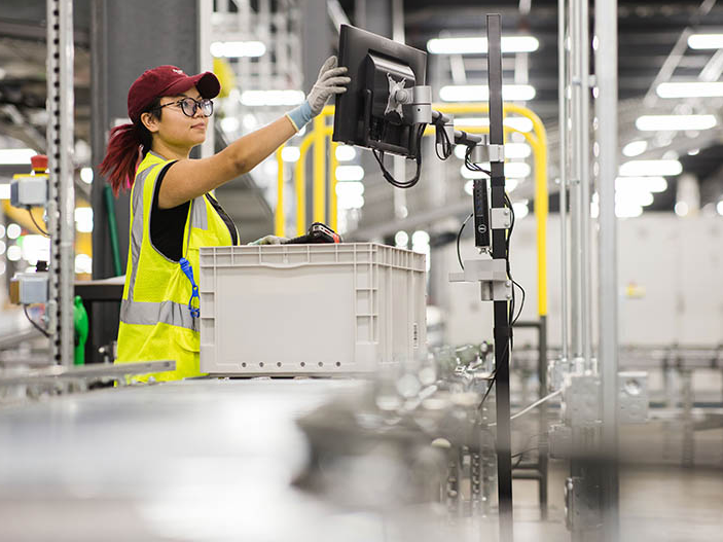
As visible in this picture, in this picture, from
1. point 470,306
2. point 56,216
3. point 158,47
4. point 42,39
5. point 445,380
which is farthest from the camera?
point 470,306

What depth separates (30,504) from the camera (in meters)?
1.02

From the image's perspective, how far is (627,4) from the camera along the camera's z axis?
16131 mm

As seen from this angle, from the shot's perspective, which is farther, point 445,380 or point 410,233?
point 410,233

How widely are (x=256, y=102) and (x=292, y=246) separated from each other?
36.3ft

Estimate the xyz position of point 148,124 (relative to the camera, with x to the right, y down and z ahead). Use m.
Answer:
(-0.70, -0.48, 2.93)

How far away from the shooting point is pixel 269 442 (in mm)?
1262

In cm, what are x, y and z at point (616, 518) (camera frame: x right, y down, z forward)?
(37, 36, 129)

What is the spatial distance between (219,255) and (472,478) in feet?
3.19

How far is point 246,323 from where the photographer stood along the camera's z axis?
2.50 meters

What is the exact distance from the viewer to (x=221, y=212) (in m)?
2.93

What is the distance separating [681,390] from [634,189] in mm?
12935

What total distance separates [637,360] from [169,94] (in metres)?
6.41

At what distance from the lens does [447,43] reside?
14.7 meters

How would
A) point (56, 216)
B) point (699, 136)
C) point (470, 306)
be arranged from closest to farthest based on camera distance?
1. point (56, 216)
2. point (470, 306)
3. point (699, 136)

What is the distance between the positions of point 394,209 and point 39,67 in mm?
5720

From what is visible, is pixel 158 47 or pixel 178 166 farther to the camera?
pixel 158 47

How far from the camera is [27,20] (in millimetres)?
7097

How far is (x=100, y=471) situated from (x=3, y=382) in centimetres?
62

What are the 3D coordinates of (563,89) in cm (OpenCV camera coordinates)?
(110, -99, 482)

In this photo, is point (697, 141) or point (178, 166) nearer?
point (178, 166)

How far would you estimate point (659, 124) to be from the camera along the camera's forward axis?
54.1 ft

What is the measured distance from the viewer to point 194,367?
2731 millimetres
